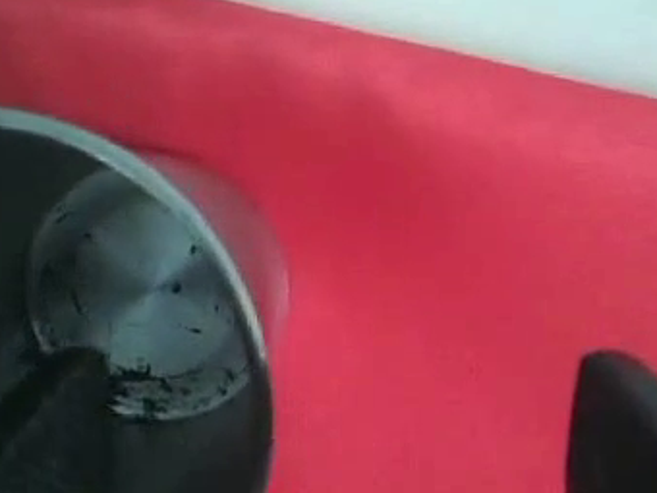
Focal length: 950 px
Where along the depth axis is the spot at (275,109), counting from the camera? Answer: It's about 7.2 in away.
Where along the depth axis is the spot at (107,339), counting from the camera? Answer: It's about 8.0 in away.
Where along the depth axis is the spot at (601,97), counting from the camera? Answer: It's about 6.9 in away.
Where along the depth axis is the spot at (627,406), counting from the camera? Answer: It's about 4.0 in away.
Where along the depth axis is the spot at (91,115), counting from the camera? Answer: It's about 7.5 in away.
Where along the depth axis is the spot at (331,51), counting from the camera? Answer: It's about 7.1 in away.
